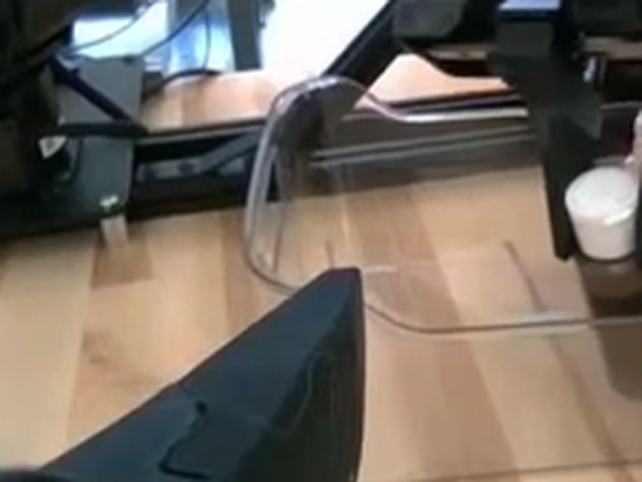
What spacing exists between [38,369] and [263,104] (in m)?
0.26

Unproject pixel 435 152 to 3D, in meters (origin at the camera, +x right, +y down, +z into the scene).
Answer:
(0.069, -0.053, 0.551)

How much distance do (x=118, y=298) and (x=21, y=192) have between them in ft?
0.32

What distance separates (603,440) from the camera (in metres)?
0.36

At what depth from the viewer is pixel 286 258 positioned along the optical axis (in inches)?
20.21

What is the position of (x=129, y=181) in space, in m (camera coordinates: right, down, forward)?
(-0.103, -0.035, 0.555)

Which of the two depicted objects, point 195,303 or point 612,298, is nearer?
point 612,298

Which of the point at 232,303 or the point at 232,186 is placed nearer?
the point at 232,303

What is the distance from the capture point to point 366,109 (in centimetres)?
51.5

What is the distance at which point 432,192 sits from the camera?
552mm

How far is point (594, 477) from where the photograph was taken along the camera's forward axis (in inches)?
14.48

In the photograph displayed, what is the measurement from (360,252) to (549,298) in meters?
0.11

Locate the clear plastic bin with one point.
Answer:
[463, 255]

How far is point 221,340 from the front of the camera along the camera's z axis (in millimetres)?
467

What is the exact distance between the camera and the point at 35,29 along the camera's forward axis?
19.20 inches

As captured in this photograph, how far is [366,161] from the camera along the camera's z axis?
54.7cm

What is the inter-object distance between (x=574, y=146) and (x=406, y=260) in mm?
182
